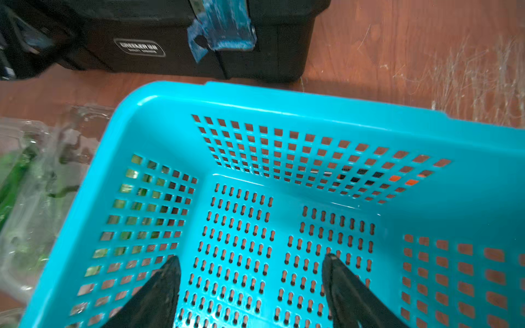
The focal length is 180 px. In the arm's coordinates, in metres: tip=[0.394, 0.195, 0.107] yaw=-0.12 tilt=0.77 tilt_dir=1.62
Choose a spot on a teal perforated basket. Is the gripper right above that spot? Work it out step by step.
Teal perforated basket: at (284, 96)
Where the gripper would land: (271, 246)
Error right in the image ≈ 0.016 m
Error up in the image ≈ 0.087 m
Image right, in the arm's axes = (cos(yaw), sin(yaw)) = (cos(-0.12), sin(-0.12)) = (0.993, -0.120)
Image up, in the arm's axes = (-sin(yaw), cos(yaw)) = (0.120, 0.993)
Move = error right × image right + error up × image up = 0.016 × (0.993, -0.120) + 0.087 × (0.120, 0.993) = (0.026, 0.084) m
New position = tip + move = (0.394, 0.195) + (0.026, 0.084) = (0.420, 0.279) m
Length of the move = √(0.026² + 0.084²) = 0.088 m
Lined up (within 0.02 m)? 0.088 ≥ 0.02, so no
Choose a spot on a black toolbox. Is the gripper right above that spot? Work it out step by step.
Black toolbox: at (159, 65)
Where the gripper would land: (271, 246)
Error right in the image ≈ -0.144 m
Error up in the image ≈ 0.203 m
Image right, in the arm's axes = (cos(yaw), sin(yaw)) = (cos(-0.12), sin(-0.12)) = (0.993, -0.120)
Image up, in the arm's axes = (-sin(yaw), cos(yaw)) = (0.120, 0.993)
Move = error right × image right + error up × image up = -0.144 × (0.993, -0.120) + 0.203 × (0.120, 0.993) = (-0.119, 0.219) m
New position = tip + move = (0.394, 0.195) + (-0.119, 0.219) = (0.275, 0.414) m
Length of the move = √((-0.119)² + 0.219²) = 0.249 m
Lined up (within 0.02 m)? 0.249 ≥ 0.02, so no
